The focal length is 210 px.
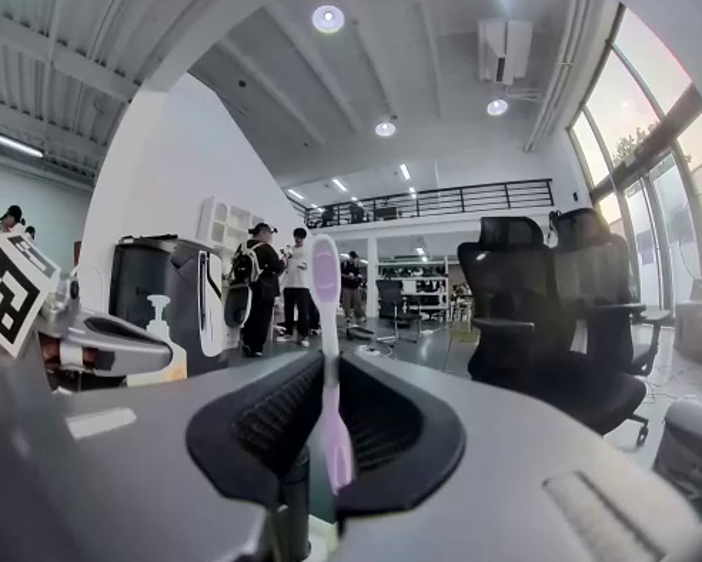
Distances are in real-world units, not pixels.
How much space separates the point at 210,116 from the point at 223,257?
2.113 meters

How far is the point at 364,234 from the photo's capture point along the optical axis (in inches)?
236.87

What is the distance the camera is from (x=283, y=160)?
6.970 m

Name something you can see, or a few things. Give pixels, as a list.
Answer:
- pink toothbrush [328, 315]

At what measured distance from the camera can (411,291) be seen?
4.273 meters

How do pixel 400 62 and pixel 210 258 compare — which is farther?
pixel 400 62

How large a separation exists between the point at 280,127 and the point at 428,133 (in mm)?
4607

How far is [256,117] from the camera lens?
16.073ft

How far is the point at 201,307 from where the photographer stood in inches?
49.86

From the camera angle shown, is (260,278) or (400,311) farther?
(400,311)

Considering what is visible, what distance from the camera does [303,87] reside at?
13.653 feet

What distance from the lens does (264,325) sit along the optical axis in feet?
7.417

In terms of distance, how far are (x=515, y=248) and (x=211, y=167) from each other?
3.368 m

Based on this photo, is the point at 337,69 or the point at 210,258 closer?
the point at 210,258

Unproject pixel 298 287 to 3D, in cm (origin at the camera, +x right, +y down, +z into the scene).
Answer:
(-71.4, 9.7, 291.4)

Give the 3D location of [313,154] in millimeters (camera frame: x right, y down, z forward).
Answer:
(-1284, -4409, 6627)

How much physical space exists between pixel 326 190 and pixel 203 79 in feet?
19.179

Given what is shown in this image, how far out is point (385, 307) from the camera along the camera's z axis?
312.8cm
